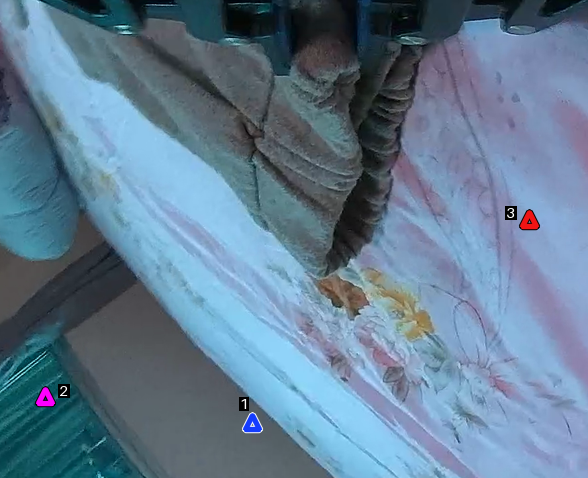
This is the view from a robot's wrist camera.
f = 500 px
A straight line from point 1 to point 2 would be 94 cm long.
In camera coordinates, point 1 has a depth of 167 cm.
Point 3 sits 15 cm from the camera.
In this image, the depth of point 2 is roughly 187 cm.
